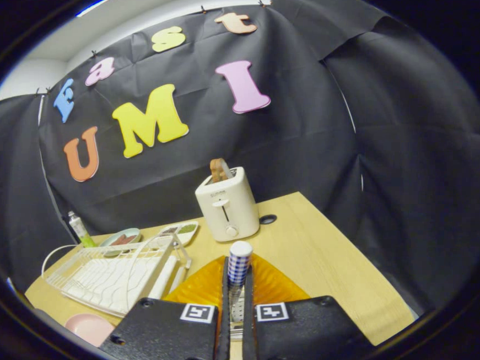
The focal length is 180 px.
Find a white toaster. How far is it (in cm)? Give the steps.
Pixel: (227, 204)
Endpoints: (203, 215), (253, 197)
Apparent size = √((253 - 203)² + (215 - 197)²) = 53 px
Actual size ≈ 12.8 cm
Depth = focal length · actual size / apparent size = 180 · 12.8 / 53 = 43.5 cm
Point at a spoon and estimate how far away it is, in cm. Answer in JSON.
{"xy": [239, 264], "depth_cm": 9.9}
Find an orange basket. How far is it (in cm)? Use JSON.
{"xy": [274, 283], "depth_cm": 9.4}
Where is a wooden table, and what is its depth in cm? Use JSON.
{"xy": [320, 259], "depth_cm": 26.7}
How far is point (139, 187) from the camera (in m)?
0.73
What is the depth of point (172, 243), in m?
0.34
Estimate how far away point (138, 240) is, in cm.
56.7
